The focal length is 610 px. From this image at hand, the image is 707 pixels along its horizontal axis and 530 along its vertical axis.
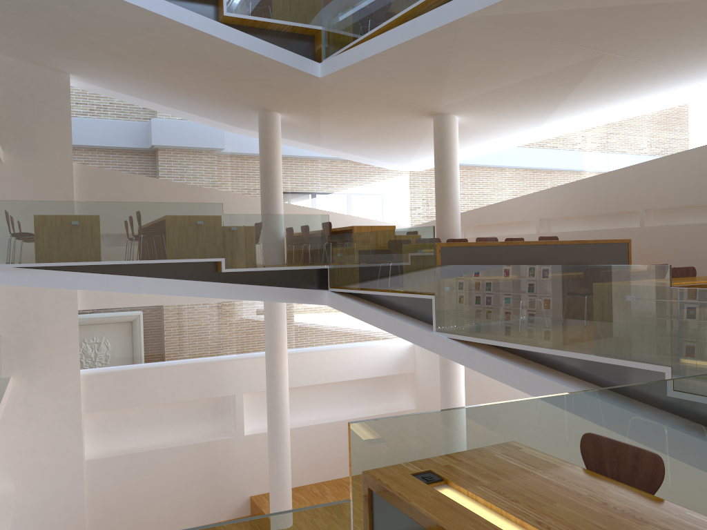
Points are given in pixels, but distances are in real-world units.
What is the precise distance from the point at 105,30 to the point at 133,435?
7.90 meters

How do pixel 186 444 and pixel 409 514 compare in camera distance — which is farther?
pixel 186 444

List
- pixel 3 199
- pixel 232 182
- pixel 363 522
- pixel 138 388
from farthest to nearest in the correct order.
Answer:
1. pixel 232 182
2. pixel 138 388
3. pixel 3 199
4. pixel 363 522

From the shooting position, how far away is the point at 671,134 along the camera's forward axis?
8780 millimetres

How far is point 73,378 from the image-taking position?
459 inches

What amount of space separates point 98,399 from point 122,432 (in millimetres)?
1023

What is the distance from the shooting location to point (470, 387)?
13.1m

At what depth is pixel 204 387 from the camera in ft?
42.2

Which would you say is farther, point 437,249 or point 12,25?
point 12,25

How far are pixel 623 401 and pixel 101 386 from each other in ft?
36.3

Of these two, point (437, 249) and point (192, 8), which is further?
point (192, 8)

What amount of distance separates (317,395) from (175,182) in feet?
19.2

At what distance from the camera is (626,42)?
22.6ft

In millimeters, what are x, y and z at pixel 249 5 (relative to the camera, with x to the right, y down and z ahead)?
(-1477, -3695, 8703)

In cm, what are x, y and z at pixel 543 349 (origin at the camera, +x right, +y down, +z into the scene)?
(176, 78, 565)

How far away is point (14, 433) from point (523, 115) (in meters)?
10.7

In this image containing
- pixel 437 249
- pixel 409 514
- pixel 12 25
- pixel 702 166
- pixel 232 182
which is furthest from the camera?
pixel 232 182

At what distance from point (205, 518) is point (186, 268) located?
686cm

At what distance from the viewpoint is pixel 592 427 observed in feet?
9.66

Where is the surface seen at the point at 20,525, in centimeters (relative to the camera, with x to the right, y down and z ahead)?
(-613, 480, 1127)

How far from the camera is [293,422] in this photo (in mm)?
14167

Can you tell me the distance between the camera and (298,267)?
355 inches

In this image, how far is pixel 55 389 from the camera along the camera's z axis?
37.8 feet
